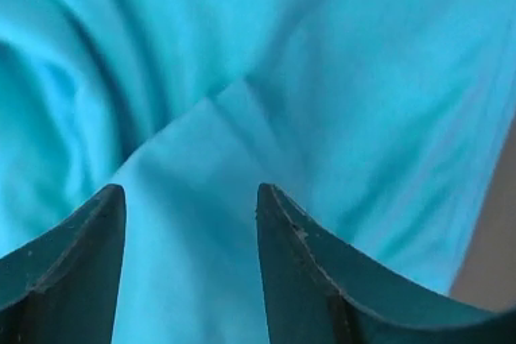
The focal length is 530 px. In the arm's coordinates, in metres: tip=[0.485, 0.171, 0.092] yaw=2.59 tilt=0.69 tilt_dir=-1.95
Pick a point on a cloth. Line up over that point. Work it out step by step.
Cloth: pixel (190, 0)
Where the gripper would land: (209, 152)
Gap right in the picture ≈ -0.008 m
Gap up in the picture ≈ 0.055 m
Picture right, in the arm's axes = (cos(yaw), sin(yaw)) = (cos(2.59), sin(2.59)) = (-0.852, 0.524)
Picture up, in the arm's axes = (-sin(yaw), cos(yaw)) = (-0.524, -0.852)
Move = gap right × picture right + gap up × picture up = -0.008 × (-0.852, 0.524) + 0.055 × (-0.524, -0.852) = (-0.022, -0.051) m
Target = tip + move = (0.485, 0.171) + (-0.022, -0.051) = (0.463, 0.120) m
Length of the move = √((-0.022)² + (-0.051)²) = 0.056 m
Already lined up (within 0.02 m)? 0.056 ≥ 0.02, so no
